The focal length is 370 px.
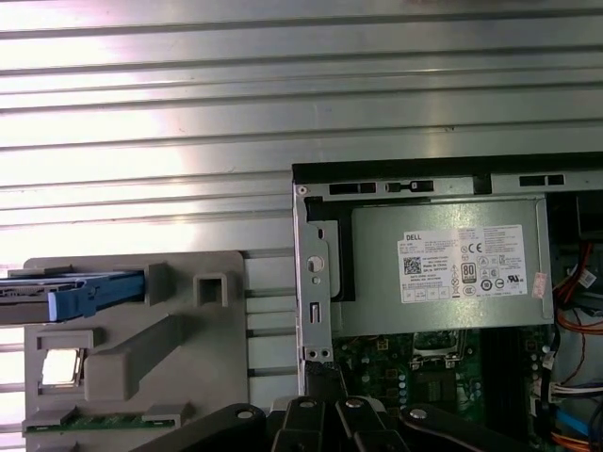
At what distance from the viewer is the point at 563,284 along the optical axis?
0.32 m

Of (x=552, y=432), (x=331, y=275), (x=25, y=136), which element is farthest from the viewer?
(x=25, y=136)

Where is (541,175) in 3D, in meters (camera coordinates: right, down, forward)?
(0.140, -0.032, 0.215)

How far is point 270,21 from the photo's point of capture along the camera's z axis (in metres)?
0.38

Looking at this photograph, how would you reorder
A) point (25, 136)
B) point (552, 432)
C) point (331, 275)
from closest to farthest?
1. point (331, 275)
2. point (552, 432)
3. point (25, 136)

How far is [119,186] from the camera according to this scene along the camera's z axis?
375 millimetres

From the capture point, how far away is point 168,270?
369 millimetres

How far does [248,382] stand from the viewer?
0.37m

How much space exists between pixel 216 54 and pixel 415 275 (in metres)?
0.30

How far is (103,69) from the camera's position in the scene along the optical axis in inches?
14.87

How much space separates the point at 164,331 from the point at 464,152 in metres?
0.34

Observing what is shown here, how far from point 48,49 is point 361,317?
0.41 meters

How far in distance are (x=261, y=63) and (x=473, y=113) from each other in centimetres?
22.6

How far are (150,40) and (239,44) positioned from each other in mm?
92

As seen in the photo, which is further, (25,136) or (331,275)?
(25,136)

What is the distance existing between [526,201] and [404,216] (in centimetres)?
7.5

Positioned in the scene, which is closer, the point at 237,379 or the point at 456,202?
the point at 456,202

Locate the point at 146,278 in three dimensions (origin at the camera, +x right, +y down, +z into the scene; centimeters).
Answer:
(-13.8, 4.3, 32.9)

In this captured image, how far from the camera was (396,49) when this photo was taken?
385mm

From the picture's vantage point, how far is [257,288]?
0.38 meters

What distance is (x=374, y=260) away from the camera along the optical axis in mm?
221

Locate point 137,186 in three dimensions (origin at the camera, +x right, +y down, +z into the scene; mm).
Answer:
(-167, -44, 376)

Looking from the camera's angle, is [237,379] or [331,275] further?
[237,379]
